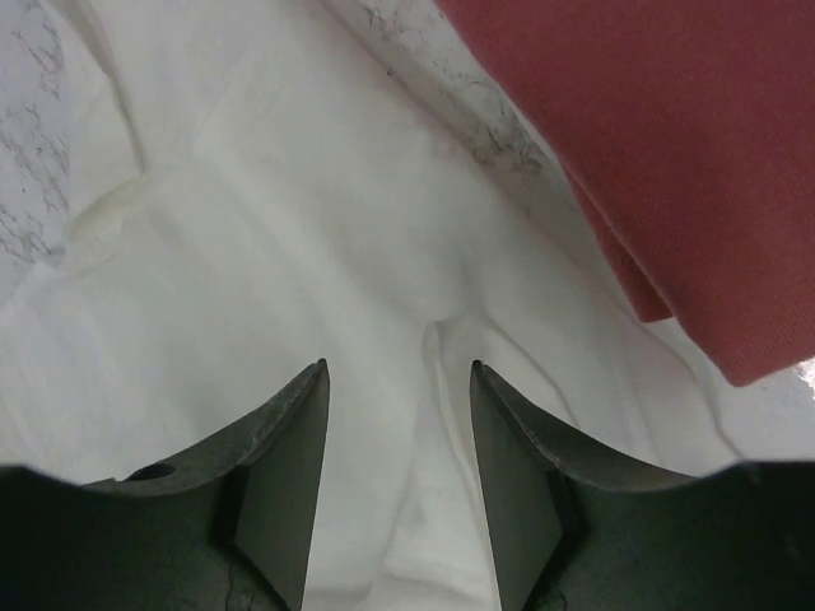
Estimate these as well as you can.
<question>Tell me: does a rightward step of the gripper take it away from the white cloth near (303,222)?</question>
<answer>Yes.</answer>
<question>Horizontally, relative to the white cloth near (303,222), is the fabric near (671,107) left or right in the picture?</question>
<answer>Right.</answer>
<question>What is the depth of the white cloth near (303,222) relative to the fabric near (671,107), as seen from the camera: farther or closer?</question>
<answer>Farther.</answer>
